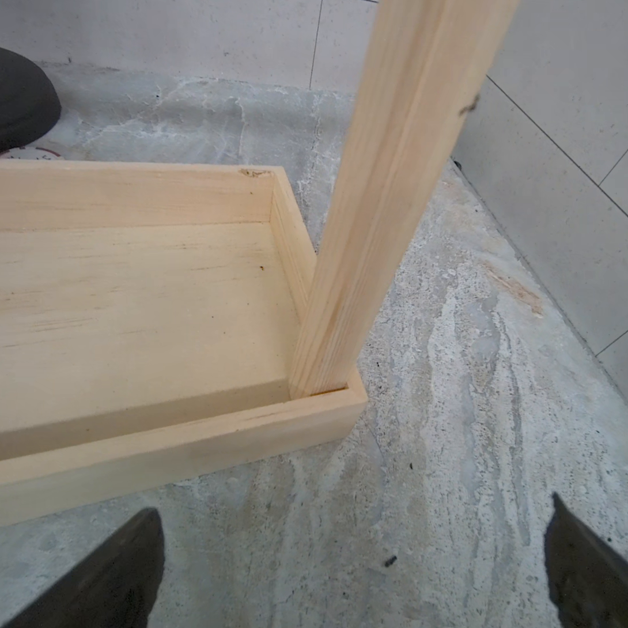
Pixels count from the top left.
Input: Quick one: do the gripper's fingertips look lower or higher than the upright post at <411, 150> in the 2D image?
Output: The gripper's fingertips are lower in the 2D image.
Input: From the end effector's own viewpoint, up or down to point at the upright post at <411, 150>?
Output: That's a move up.
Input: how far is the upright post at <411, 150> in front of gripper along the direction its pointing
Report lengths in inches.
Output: About 1.1 inches along the axis.
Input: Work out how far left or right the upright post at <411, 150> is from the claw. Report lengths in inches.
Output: Should be 0.5 inches to the right.
